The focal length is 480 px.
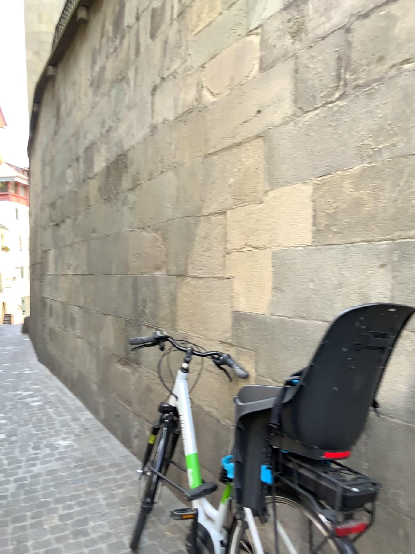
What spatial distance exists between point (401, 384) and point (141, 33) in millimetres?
3188

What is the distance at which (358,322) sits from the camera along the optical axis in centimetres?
133

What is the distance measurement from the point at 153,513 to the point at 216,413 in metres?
0.73

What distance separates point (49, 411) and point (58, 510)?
2131 mm

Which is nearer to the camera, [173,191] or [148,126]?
[173,191]

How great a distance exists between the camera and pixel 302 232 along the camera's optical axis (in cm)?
199

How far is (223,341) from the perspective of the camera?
251 cm

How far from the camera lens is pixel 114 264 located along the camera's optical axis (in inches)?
161

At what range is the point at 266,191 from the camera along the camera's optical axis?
2.20 meters

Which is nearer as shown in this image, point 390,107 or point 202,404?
point 390,107

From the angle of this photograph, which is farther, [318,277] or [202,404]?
[202,404]

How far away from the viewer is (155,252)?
3.27 meters

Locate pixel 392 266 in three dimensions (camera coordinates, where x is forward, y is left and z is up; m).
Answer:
(1.58, -0.61, 0.03)

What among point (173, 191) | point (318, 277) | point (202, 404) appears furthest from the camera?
point (173, 191)

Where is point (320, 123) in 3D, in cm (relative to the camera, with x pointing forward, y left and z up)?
(190, -45, 61)

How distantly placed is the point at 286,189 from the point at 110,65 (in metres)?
3.07

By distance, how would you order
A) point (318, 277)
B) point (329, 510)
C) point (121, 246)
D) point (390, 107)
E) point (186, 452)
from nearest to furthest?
point (329, 510), point (390, 107), point (318, 277), point (186, 452), point (121, 246)

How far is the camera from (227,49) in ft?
8.22

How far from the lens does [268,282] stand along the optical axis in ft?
7.12

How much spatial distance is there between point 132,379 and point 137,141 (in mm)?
1808

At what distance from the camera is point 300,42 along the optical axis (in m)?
2.01

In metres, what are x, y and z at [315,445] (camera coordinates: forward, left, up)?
(1.42, -0.32, -0.50)

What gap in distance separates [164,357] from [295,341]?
55.7 inches
